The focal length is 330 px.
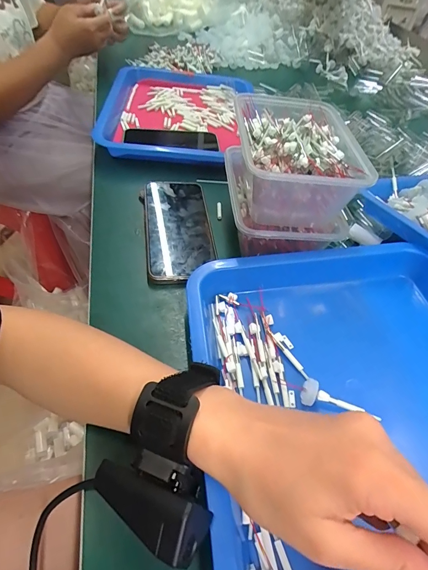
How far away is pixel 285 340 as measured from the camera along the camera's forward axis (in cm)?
30.3

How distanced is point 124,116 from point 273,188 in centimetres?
36.3

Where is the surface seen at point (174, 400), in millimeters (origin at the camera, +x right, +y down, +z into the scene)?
(-22, 65, 183)

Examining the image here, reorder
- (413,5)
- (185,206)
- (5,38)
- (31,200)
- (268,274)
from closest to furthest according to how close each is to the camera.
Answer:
(268,274) → (185,206) → (5,38) → (31,200) → (413,5)

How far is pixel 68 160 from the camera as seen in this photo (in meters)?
0.702

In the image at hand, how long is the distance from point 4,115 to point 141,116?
1.099ft

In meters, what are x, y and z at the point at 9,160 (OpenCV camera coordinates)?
(-0.429, -0.261, 0.687)

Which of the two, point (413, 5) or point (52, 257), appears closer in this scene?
point (52, 257)

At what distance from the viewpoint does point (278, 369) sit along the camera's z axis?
282 millimetres

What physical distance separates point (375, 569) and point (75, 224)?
79.1cm

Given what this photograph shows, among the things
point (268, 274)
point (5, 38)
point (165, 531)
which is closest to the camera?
point (165, 531)

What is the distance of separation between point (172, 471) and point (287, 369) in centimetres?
13.4

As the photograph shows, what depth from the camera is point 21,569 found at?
32.8 cm

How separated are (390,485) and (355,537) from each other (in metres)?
0.032

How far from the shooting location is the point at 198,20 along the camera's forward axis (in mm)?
1026

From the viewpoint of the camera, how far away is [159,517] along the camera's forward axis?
0.574ft

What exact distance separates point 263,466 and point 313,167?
26.4 centimetres

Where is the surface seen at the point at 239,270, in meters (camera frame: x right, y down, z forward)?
(0.026, -0.015, 0.328)

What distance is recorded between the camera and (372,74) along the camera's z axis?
88.8cm

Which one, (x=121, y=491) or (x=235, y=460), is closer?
(x=235, y=460)

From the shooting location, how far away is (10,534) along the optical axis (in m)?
0.337

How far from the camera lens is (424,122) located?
2.404 ft

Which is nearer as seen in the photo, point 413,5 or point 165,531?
point 165,531
